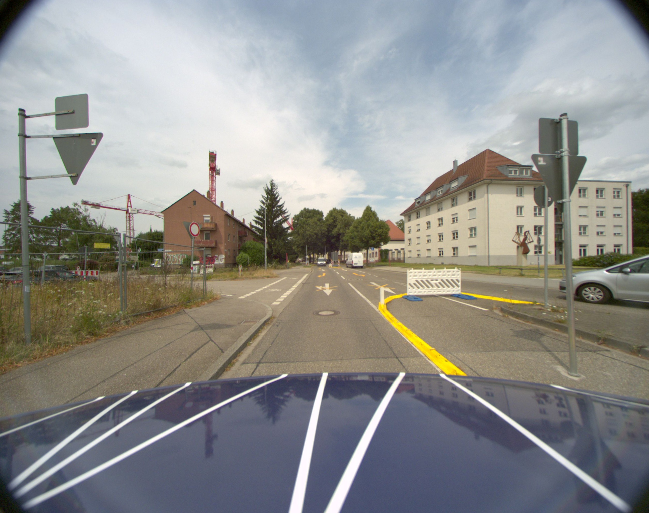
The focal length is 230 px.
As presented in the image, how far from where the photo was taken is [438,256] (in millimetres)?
41324

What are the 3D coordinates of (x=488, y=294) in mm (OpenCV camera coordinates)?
(7222, 1558, 10130)

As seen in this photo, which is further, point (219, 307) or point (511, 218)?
point (511, 218)

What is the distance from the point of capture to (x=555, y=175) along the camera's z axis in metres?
2.81

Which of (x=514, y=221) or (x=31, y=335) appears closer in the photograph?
(x=31, y=335)

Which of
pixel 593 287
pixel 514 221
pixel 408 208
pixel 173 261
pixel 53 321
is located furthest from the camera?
pixel 408 208

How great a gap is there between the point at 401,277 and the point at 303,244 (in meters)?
47.8

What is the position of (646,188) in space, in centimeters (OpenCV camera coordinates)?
(7370, -1609, 5243)

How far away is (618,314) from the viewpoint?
630cm

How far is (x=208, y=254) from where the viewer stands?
37740mm

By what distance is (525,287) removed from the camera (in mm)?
12135

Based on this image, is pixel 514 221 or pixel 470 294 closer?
pixel 470 294

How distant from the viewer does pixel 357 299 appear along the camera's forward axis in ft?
30.3

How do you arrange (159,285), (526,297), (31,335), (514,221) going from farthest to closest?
(514,221) → (526,297) → (159,285) → (31,335)

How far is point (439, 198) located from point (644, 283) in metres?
37.2

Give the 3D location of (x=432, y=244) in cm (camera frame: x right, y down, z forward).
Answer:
(2021, -270, 4326)

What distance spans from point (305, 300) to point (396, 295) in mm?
3984

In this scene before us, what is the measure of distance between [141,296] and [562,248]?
47.8 meters

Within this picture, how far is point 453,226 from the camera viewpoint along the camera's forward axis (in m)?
37.5

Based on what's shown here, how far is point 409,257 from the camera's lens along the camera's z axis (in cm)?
5224

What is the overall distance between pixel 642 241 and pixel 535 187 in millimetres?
44734

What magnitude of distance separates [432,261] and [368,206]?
16063mm

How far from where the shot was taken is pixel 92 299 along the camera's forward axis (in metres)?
4.72
